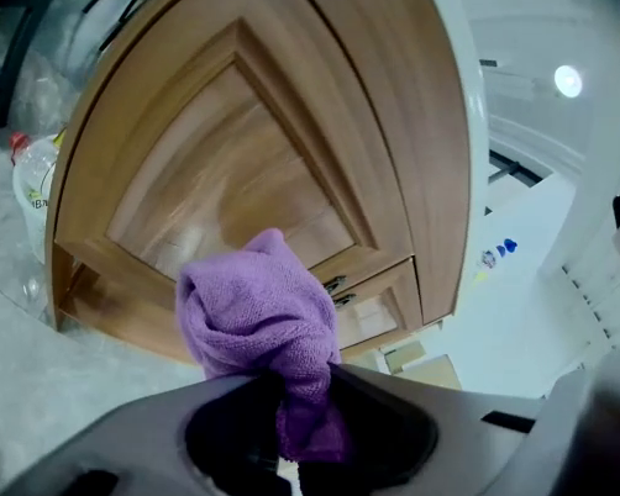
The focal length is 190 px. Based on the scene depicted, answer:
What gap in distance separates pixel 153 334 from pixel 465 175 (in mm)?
521

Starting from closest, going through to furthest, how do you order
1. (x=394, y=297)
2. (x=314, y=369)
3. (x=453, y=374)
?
(x=314, y=369), (x=394, y=297), (x=453, y=374)

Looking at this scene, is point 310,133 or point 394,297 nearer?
point 310,133

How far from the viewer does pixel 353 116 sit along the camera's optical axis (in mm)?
104

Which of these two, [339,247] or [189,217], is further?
[339,247]

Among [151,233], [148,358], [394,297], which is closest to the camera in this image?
[151,233]

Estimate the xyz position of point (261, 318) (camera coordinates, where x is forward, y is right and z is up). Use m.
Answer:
(0.080, -0.023, -0.033)

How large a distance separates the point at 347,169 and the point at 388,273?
13.5 cm

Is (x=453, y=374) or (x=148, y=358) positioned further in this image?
(x=453, y=374)

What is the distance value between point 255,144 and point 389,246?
0.149 meters

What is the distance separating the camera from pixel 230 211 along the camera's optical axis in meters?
0.140

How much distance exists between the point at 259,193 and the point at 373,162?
3.32 inches

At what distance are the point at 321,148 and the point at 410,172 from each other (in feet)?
0.233

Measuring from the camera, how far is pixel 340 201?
147 millimetres

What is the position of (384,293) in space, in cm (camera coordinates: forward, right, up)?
(24.1, 10.3, -6.0)

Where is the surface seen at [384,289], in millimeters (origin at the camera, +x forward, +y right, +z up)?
(232, 99, -53)

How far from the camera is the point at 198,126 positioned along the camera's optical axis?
3.82 inches

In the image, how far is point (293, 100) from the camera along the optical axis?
9.6cm

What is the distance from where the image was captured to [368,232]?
0.167 meters

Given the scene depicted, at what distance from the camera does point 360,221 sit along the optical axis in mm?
160

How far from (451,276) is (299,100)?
29.5cm

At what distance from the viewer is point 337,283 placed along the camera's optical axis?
7.99 inches

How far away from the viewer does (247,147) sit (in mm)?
113
